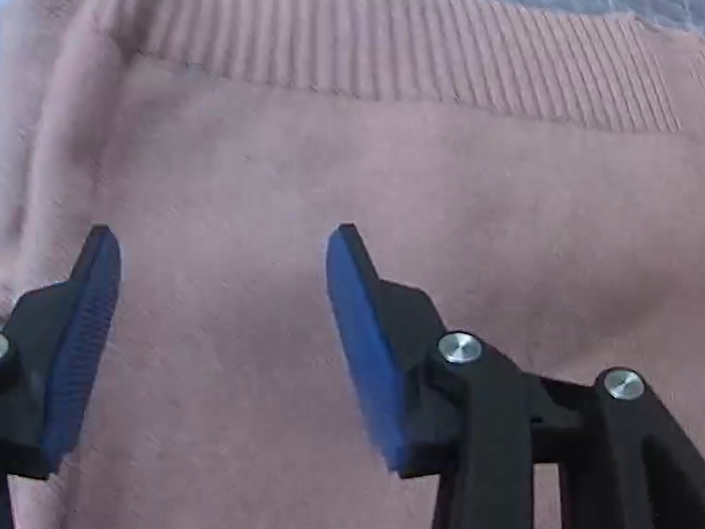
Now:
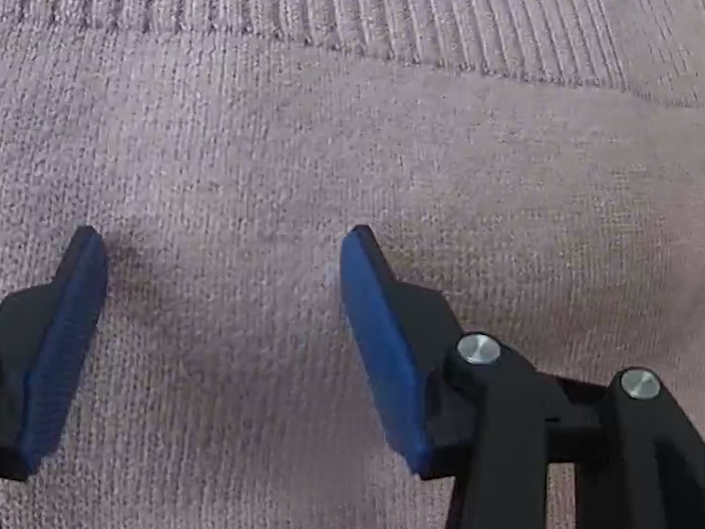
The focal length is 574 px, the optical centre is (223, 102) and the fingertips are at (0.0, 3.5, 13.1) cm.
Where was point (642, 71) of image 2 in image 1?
[692, 121]
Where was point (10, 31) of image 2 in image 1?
[284, 93]
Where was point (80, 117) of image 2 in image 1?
[338, 156]
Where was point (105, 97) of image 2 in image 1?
[355, 139]
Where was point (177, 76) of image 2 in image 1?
[399, 128]
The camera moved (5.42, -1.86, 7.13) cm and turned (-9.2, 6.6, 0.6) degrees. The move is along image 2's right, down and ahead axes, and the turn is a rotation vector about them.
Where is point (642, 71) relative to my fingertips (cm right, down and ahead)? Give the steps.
Same point in image 1: (692, 121)
Lens distortion: too large to triangulate
Depth ~ 20.3 cm
Right of the camera ~ 18.4 cm
Down from the camera ~ -1.4 cm
Offset = (right, down, depth) - fingertips = (18.4, -1.4, 20.3) - (0.0, 3.5, 13.1) = (18.4, -4.9, 7.2) cm
Between the fingers? no
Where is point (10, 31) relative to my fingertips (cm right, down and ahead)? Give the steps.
Same point in image 1: (284, 93)
Lens distortion: small
With the camera's turn undone = (284, 93) rotated by (9.2, -6.6, -0.6) degrees = (217, 0)
Disparity in x = 217 - 10 = 207 px
Pixels from centre = 217 - 223 = -6 px
Depth = (focal length * move right - pixels from centre * move ahead) / disparity = (574 * 5.42 - (-6) * 7.13) / 207 = (3111.08 - (-42.78)) / 207 = 3153.86 / 207 = 15.2 cm
Right of the camera ~ -5.9 cm
Down from the camera ~ -2.0 cm
Offset = (right, down, depth) - fingertips = (-5.9, -2.0, 15.2) - (0.0, 3.5, 13.1) = (-5.9, -5.5, 2.1) cm
Between the fingers? no
